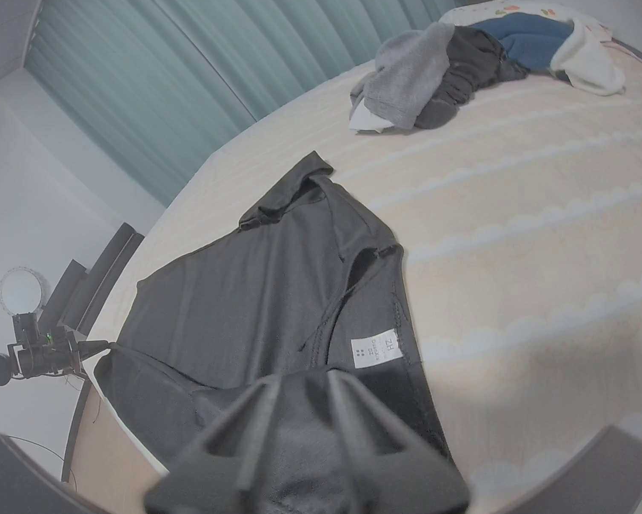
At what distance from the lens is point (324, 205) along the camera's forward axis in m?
0.26

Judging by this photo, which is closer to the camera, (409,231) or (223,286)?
(409,231)

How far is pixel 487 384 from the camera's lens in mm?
95

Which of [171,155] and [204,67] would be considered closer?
[204,67]

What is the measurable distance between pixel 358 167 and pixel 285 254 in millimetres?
154

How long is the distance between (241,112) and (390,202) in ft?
5.52

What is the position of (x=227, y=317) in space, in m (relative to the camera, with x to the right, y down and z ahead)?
(-0.103, 0.067, 0.227)

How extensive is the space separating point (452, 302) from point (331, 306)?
0.09 metres

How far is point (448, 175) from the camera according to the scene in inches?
7.89

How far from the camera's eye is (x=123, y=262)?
5.547 feet

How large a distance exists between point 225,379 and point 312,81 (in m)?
1.62

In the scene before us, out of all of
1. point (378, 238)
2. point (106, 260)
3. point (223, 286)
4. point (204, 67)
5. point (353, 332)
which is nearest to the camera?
point (353, 332)

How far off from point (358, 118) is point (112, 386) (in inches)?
24.84

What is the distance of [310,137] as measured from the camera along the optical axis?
0.46 meters

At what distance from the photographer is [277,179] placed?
0.40 m

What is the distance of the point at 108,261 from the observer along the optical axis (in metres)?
1.58

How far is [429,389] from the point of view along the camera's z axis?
0.11 m

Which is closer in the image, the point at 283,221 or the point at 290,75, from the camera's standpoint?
the point at 283,221

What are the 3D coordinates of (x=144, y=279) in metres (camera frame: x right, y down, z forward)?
(-0.473, 0.059, 0.482)

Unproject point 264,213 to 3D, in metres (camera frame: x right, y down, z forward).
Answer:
(-0.073, -0.057, 0.278)

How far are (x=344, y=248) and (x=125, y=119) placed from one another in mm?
2460

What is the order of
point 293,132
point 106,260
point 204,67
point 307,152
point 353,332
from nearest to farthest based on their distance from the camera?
point 353,332
point 307,152
point 293,132
point 204,67
point 106,260

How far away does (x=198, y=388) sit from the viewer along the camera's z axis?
16.5cm
